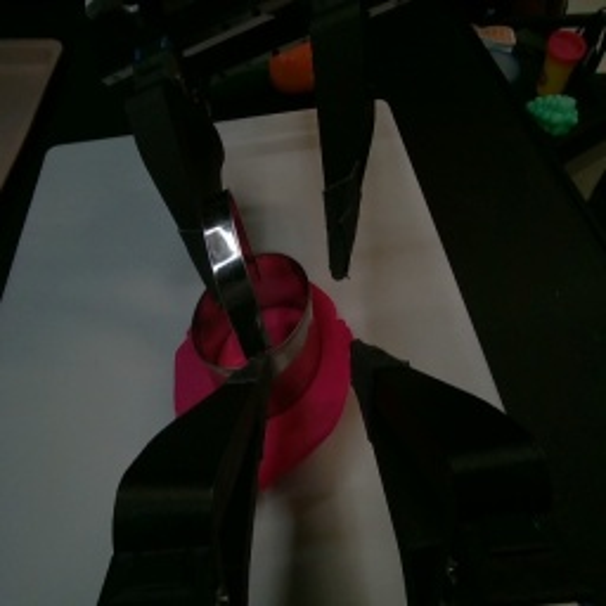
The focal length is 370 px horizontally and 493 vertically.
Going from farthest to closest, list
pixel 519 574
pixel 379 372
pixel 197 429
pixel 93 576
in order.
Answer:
pixel 93 576
pixel 379 372
pixel 197 429
pixel 519 574

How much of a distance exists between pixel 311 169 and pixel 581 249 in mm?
167

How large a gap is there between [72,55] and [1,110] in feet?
0.236

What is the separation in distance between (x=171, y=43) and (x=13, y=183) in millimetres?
180

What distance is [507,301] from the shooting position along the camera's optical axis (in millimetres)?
199

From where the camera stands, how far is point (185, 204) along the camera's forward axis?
0.513 ft

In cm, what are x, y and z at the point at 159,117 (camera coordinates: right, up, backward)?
(-5.7, 5.6, -14.7)

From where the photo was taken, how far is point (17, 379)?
0.606 ft

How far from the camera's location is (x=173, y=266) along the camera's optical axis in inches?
8.45

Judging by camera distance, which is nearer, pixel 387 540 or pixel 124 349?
pixel 387 540

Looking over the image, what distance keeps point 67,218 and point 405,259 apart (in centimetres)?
21.2

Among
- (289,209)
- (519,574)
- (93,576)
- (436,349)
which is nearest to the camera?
(519,574)

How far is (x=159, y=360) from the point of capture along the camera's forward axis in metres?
0.187

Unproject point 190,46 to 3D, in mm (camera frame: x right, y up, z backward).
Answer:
(-47, 80, -151)

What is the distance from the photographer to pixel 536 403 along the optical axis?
17.2 cm

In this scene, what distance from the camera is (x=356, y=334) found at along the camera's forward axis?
191 millimetres

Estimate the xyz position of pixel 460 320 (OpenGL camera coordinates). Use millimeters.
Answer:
(82, -7, -193)

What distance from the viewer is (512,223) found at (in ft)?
0.735

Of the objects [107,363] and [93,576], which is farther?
[107,363]

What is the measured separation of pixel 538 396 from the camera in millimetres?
174

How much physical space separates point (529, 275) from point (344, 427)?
4.98 inches

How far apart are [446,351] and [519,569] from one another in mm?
125

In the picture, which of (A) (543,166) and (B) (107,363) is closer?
(B) (107,363)
